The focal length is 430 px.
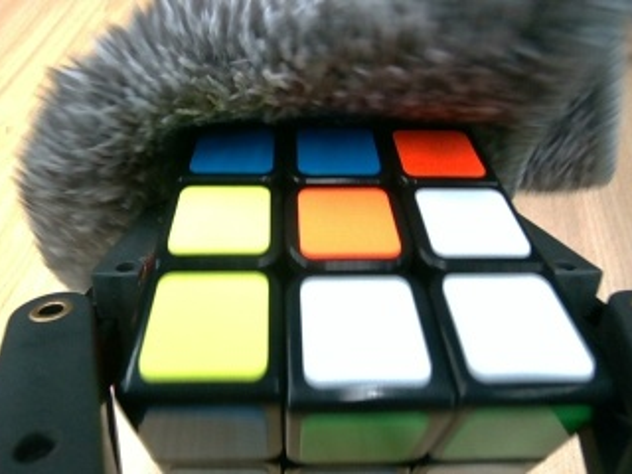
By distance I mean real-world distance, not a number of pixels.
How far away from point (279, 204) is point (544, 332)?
1.88 inches

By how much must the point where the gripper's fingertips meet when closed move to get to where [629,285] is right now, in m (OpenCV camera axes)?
(0.125, 0.018, 0.070)

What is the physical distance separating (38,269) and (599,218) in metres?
0.28

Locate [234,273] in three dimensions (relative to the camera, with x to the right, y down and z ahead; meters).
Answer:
(-0.013, 0.006, 0.069)

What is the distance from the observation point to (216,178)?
0.08m

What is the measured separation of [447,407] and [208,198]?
0.174ft

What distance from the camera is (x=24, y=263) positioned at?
0.23 metres

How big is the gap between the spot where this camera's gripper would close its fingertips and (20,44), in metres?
0.42

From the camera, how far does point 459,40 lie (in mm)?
82

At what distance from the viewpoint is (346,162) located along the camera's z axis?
87 mm

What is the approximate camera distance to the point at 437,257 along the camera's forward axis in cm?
7.2

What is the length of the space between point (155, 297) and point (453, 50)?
0.07 m

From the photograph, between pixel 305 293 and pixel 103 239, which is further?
pixel 103 239

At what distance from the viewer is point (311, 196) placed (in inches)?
3.21

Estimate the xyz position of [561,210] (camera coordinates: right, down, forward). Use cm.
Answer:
(11.5, -1.3, 20.6)

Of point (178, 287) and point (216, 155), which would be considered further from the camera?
point (216, 155)

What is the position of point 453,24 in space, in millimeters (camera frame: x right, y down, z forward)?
(25, -39, 79)

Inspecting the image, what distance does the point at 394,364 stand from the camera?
59 mm

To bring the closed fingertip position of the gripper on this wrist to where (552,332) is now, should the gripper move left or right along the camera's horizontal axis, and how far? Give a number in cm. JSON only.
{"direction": "right", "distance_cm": 3.0}

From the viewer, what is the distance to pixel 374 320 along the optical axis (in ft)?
0.21

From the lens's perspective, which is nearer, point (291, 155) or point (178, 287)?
point (178, 287)

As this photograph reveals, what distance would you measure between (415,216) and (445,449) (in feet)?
0.13

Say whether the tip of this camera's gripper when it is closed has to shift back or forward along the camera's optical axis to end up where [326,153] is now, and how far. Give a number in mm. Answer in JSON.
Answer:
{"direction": "back", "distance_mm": 23}

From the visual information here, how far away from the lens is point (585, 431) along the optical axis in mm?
66

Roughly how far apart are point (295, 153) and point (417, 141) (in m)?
0.03
